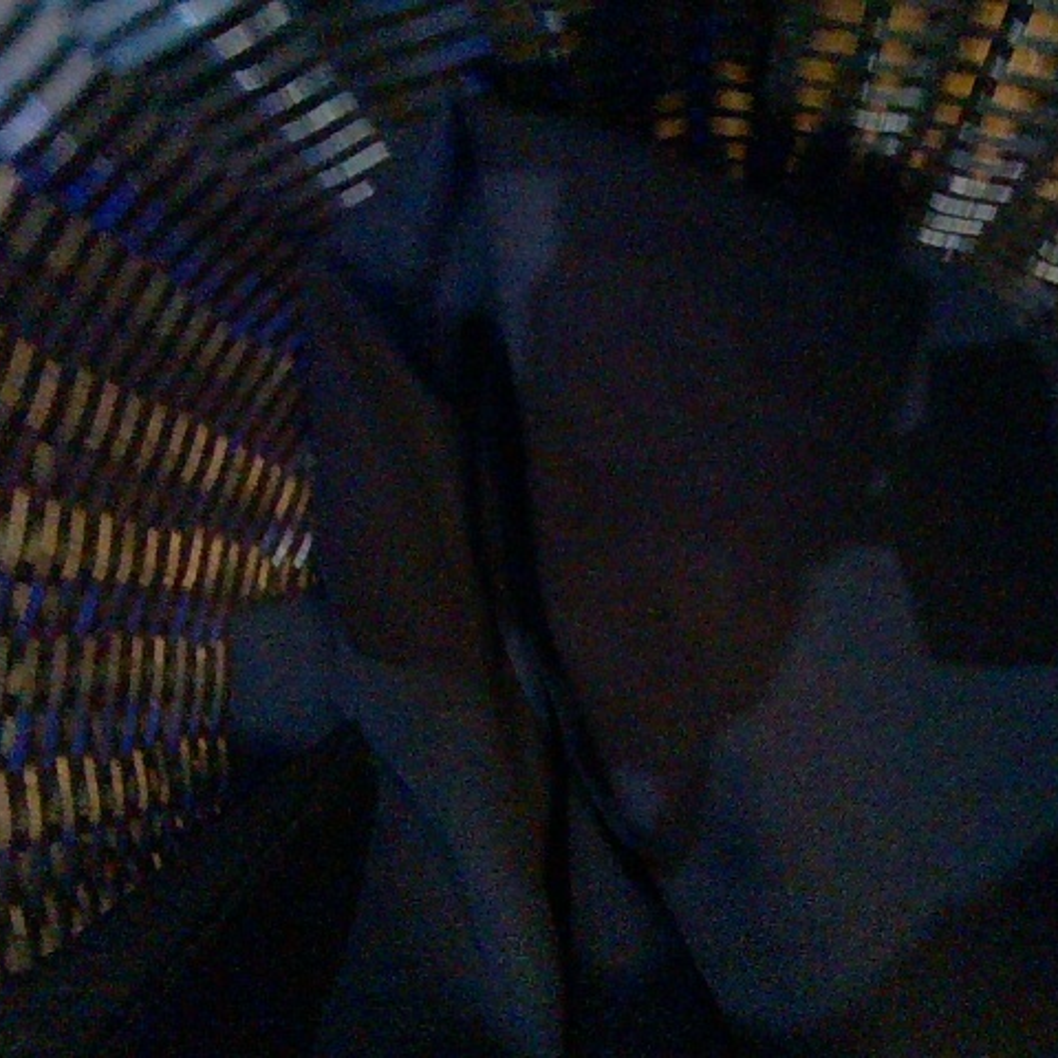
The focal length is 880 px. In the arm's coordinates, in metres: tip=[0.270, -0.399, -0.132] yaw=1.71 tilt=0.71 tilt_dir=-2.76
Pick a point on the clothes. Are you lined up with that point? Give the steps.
Clothes: pixel (684, 488)
Where the gripper would land, going straight down: (759, 709)
Gap right in the picture: about -0.016 m
Gap up in the picture: about 0.049 m
Picture right, in the arm's axes = (cos(yaw), sin(yaw)) = (cos(1.71), sin(1.71)) = (-0.139, 0.990)
Picture up, in the arm's axes = (-sin(yaw), cos(yaw)) = (-0.990, -0.139)
Move = gap right * picture right + gap up * picture up = -0.016 * (-0.139, 0.990) + 0.049 * (-0.990, -0.139) = (-0.046, -0.023) m
New position = tip + move = (0.270, -0.399) + (-0.046, -0.023) = (0.224, -0.422) m
Distance to move = sqrt((-0.046)^2 + (-0.023)^2) = 0.051 m
Lined up (within 0.02 m)? 0.051 >= 0.02, so no
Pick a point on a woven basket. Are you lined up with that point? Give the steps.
Woven basket: pixel (89, 554)
Where the gripper would land, going straight down: (759, 709)
Gap right in the picture: about -0.159 m
Gap up in the picture: about 0.033 m
Picture right, in the arm's axes = (cos(yaw), sin(yaw)) = (cos(1.71), sin(1.71)) = (-0.139, 0.990)
Picture up, in the arm's axes = (-sin(yaw), cos(yaw)) = (-0.990, -0.139)
Move = gap right * picture right + gap up * picture up = -0.159 * (-0.139, 0.990) + 0.033 * (-0.990, -0.139) = (-0.011, -0.162) m
New position = tip + move = (0.270, -0.399) + (-0.011, -0.162) = (0.259, -0.561) m
Distance to move = sqrt((-0.011)^2 + (-0.162)^2) = 0.162 m
Lined up (within 0.02 m)? 0.162 >= 0.02, so no
